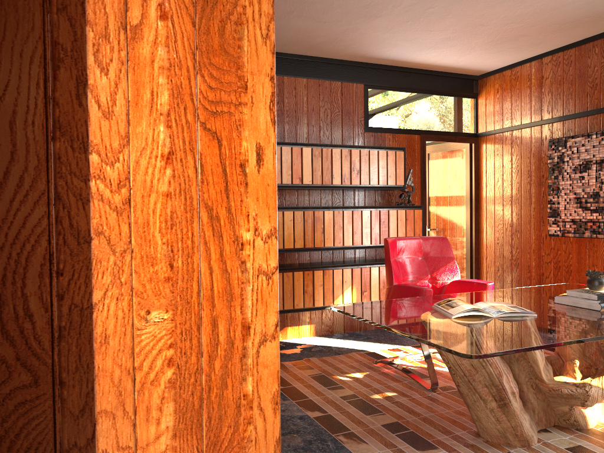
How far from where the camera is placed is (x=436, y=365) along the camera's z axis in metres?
3.88

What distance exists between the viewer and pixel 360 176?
15.4 feet

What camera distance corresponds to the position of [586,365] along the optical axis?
2.86 m

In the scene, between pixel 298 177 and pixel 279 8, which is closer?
pixel 279 8

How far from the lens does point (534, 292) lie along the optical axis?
3.27m

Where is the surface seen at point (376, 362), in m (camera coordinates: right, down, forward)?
(0.55, 1.02, 3.91)

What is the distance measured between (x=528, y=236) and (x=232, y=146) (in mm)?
4638

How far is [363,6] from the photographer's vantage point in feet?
11.9

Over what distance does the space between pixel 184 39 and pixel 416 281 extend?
332cm

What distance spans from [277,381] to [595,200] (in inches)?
162

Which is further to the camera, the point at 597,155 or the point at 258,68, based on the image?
the point at 597,155

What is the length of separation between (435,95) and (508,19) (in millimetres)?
1486

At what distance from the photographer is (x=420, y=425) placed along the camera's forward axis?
9.20 ft

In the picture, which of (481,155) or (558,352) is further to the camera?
(481,155)

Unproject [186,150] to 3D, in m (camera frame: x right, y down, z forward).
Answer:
(-0.21, -0.14, 0.94)

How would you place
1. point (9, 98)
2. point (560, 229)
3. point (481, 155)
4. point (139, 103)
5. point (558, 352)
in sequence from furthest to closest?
point (481, 155) → point (560, 229) → point (558, 352) → point (139, 103) → point (9, 98)

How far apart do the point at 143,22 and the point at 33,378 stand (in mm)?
623

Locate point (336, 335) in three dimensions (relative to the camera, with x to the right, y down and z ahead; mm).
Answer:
(323, 1018, 4893)

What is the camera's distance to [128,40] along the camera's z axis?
89 cm

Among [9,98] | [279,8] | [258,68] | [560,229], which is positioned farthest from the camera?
[560,229]

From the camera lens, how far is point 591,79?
436cm

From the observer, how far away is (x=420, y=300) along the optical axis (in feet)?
9.90

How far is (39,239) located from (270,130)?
0.45 m
